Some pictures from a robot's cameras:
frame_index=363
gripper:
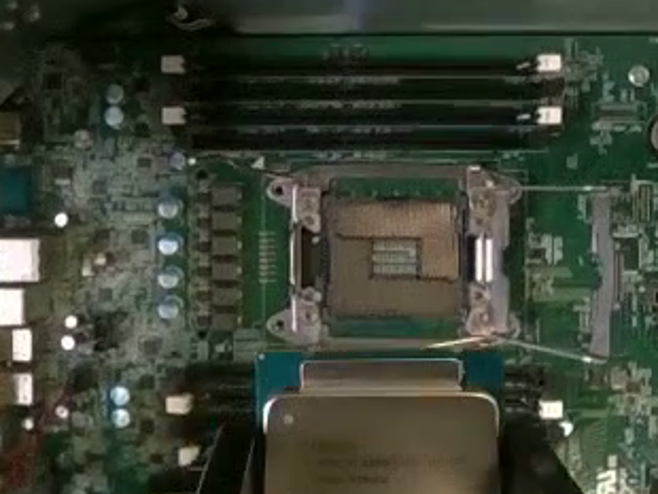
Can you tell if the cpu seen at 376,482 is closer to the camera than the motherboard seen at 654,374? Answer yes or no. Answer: yes
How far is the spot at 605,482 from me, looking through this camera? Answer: approx. 0.350 meters
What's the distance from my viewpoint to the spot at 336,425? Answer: approx. 0.139 meters
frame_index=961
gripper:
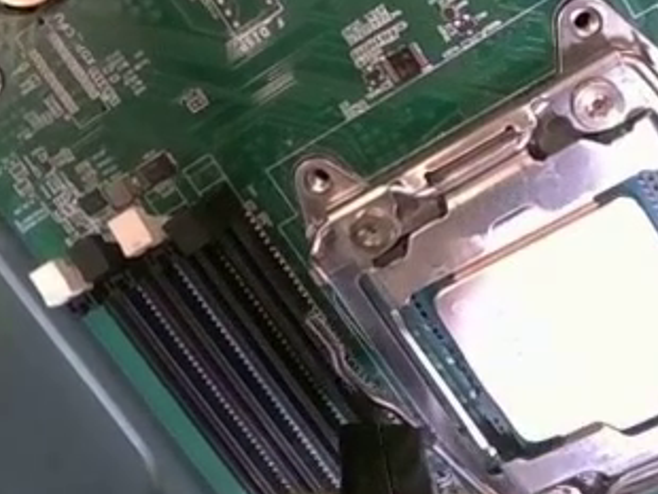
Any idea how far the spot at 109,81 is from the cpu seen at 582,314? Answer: approx. 0.100 meters
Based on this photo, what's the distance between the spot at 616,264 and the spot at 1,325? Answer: approx. 0.121 meters
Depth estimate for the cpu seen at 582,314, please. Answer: approx. 0.155 meters
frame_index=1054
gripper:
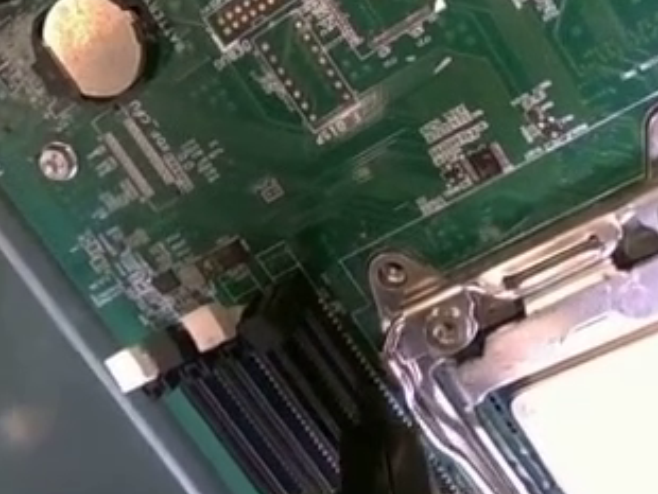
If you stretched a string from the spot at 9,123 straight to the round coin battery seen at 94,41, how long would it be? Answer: approx. 0.031 meters
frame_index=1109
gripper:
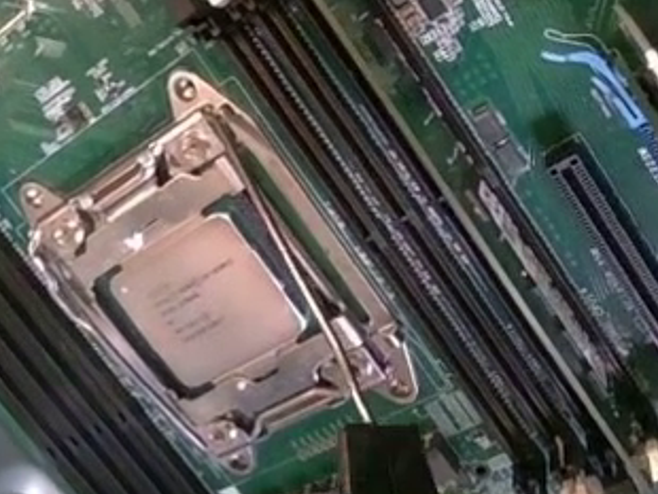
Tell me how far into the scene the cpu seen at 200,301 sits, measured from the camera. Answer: approx. 0.215 meters
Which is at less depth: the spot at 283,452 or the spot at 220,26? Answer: the spot at 220,26
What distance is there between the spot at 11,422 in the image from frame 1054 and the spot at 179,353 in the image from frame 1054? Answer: approx. 0.033 meters
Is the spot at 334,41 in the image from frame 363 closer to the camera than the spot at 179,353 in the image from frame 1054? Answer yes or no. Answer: no
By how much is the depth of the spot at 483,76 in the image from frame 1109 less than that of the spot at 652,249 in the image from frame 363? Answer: 0.158 meters
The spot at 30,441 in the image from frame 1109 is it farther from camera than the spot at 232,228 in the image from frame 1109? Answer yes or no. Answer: yes
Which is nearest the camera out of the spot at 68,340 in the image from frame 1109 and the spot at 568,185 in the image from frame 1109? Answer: the spot at 568,185 in the image from frame 1109
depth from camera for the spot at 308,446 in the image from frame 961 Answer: approx. 0.183 meters
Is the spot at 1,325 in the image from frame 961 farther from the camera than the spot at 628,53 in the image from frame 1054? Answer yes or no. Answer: yes
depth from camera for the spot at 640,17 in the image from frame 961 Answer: approx. 0.140 meters
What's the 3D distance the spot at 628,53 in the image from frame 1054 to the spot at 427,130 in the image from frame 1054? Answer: approx. 0.035 meters
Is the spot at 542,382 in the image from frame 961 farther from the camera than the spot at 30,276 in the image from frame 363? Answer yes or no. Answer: no
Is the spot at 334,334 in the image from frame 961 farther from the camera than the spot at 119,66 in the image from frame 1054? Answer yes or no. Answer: yes
